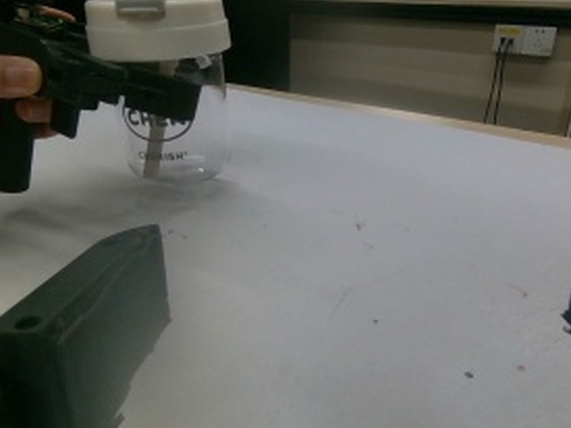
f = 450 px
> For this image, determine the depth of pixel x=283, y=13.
1.360 metres.
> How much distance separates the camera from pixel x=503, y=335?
0.190 metres.
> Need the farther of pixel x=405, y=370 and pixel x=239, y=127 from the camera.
Pixel x=239, y=127.
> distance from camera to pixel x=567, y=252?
0.243 metres.
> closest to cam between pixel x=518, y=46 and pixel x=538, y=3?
Pixel x=538, y=3.
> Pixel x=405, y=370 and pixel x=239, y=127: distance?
0.341 metres.
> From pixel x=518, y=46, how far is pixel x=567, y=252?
1.321 metres.
